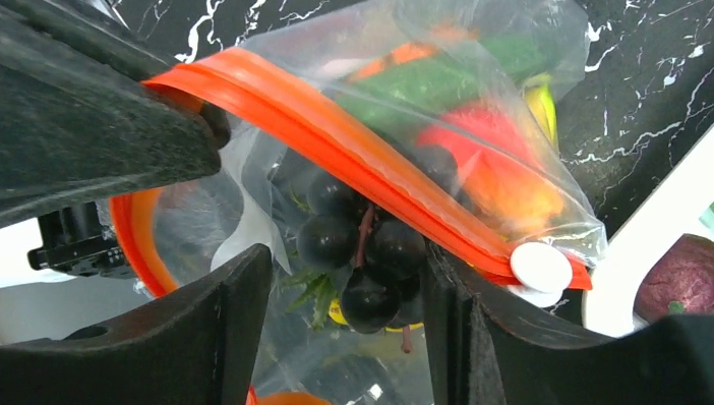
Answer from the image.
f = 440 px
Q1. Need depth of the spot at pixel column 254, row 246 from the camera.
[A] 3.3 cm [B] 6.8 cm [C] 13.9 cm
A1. [C]

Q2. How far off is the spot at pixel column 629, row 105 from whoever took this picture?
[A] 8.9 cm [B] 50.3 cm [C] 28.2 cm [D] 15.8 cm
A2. [C]

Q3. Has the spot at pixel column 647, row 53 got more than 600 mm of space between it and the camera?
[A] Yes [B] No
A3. [B]

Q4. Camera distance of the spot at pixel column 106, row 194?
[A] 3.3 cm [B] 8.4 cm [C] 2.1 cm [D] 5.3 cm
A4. [B]

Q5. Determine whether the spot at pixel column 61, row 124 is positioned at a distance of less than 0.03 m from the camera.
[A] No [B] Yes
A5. [A]

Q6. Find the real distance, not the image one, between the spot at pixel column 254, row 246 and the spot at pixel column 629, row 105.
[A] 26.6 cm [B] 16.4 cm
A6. [A]

